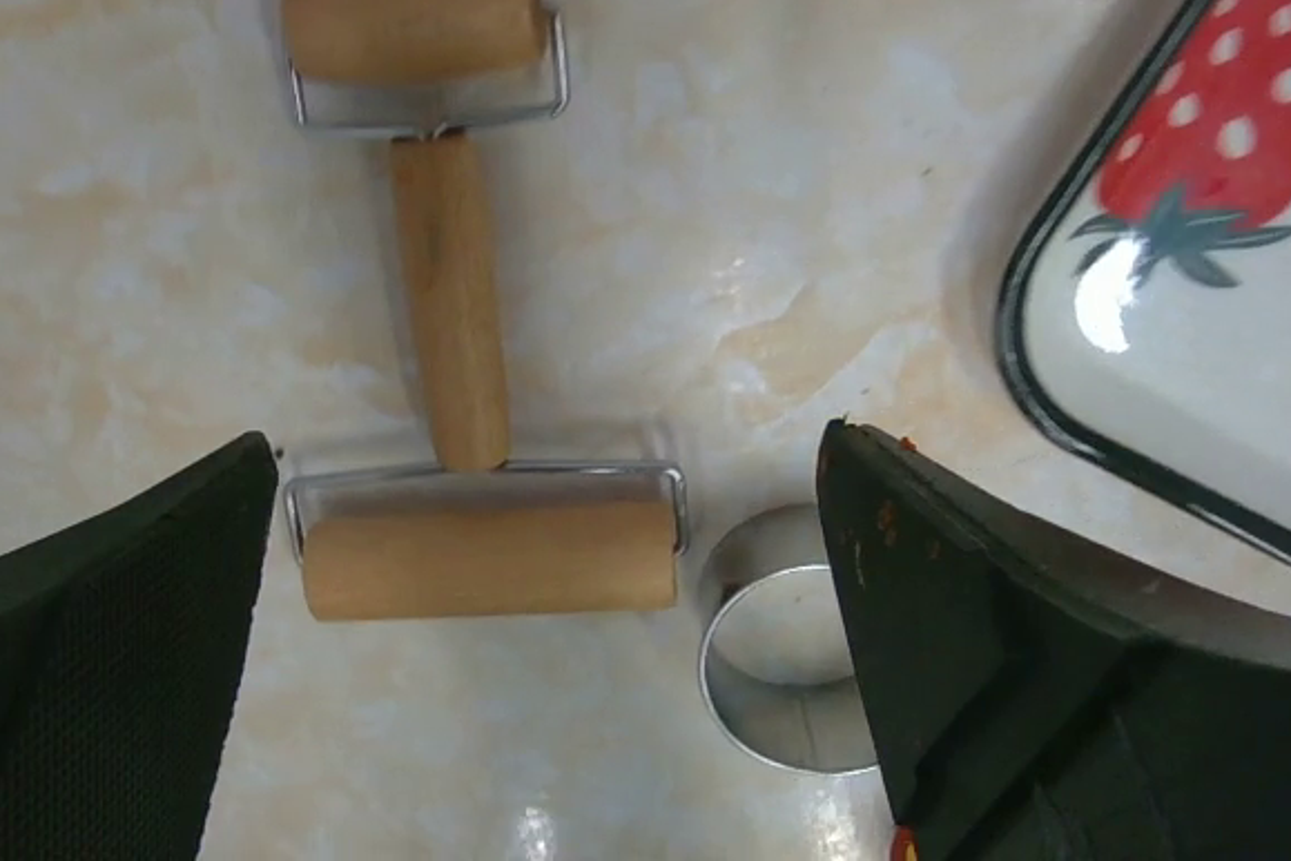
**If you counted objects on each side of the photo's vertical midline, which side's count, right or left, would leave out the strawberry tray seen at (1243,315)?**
left

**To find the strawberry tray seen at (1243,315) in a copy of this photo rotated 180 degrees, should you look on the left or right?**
left

